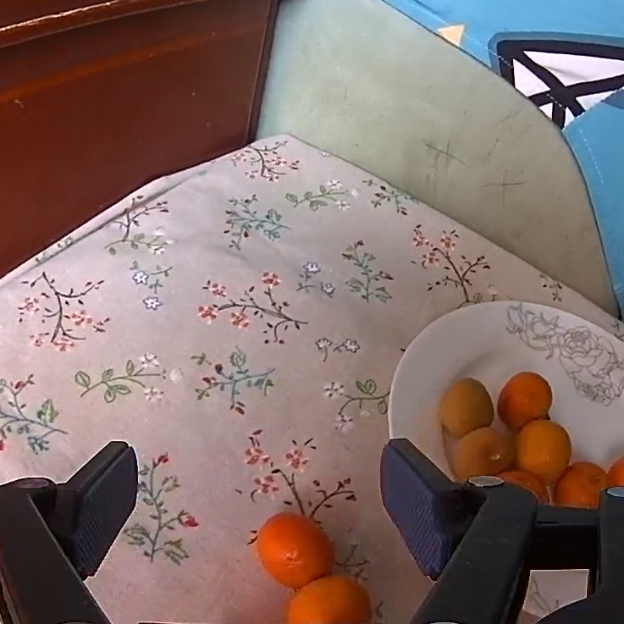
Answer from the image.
width across the small orange at <295, 551> - 3 cm.
the small orange at <295, 551> depth value - 23 cm.
the dull orange-brown fruit at <526, 398> depth (from camera) - 30 cm.
the white plate at <606, 387> camera depth - 34 cm.
